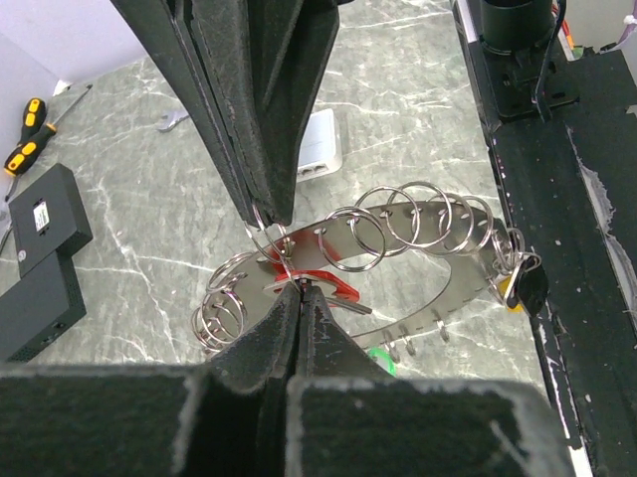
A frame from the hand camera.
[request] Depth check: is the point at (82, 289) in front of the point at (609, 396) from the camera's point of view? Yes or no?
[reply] no
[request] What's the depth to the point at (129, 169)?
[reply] Roughly 604 millimetres.
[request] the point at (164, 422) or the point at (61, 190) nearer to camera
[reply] Should be the point at (164, 422).
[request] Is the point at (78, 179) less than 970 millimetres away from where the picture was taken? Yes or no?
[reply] yes
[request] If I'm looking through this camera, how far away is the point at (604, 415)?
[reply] It's about 283 millimetres away.
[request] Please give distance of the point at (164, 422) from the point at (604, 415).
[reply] It comes to 340 millimetres.
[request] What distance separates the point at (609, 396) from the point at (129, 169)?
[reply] Somewhere around 597 millimetres.
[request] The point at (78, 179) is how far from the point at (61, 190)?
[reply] That's roughly 43 millimetres.
